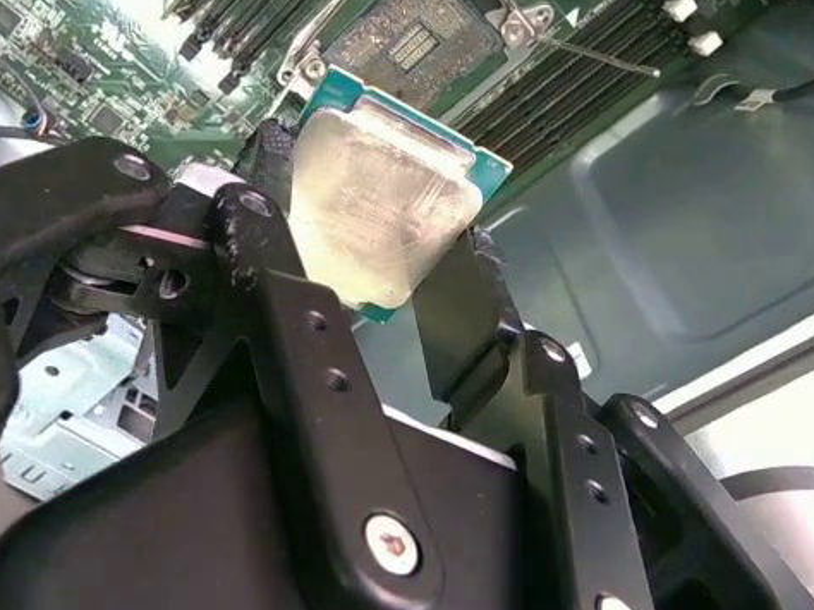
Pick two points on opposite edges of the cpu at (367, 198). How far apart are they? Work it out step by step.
True span ≈ 4.1 cm
Opposite edges: (291, 154), (448, 246)
Span in the image = sqrt((448 - 291)^2 + (246 - 154)^2) = 182 px
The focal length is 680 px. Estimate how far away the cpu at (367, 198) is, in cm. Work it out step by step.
Distance from the camera = focal length * true span / span in the image = 680 * 4.1 / 182 = 15.3 cm
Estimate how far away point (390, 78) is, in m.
0.294
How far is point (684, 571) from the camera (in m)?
0.094
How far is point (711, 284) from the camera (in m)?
0.223
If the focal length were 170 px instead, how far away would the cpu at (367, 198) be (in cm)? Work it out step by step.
Distance from the camera = focal length * true span / span in the image = 170 * 4.1 / 182 = 3.8 cm
